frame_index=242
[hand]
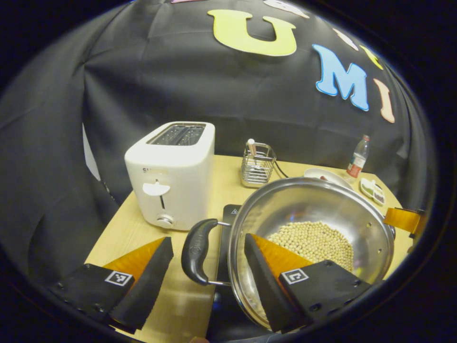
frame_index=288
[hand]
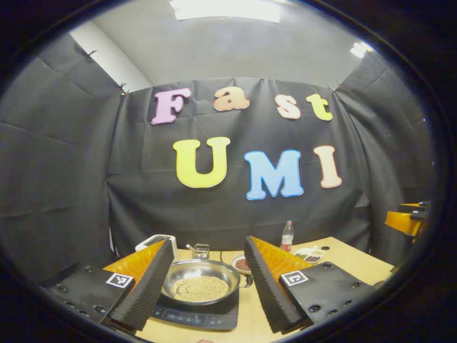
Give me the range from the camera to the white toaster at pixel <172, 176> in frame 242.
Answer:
195mm.
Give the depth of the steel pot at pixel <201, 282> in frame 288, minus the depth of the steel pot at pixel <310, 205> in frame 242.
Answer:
174mm.
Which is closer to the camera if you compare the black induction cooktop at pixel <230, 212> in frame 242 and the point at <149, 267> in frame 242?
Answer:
The point at <149, 267> in frame 242.
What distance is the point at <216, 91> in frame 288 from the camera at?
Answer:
1073mm.
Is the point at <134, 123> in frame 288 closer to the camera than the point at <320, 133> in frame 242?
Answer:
No.
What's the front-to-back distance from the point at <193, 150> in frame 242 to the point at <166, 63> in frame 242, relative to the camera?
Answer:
143mm.
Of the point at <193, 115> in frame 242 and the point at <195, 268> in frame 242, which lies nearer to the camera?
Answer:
The point at <195, 268> in frame 242.
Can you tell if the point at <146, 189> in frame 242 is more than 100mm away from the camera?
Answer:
Yes.
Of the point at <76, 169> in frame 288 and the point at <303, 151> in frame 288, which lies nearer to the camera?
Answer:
The point at <76, 169> in frame 288.
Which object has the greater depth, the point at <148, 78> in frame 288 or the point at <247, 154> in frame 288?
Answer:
The point at <148, 78> in frame 288.
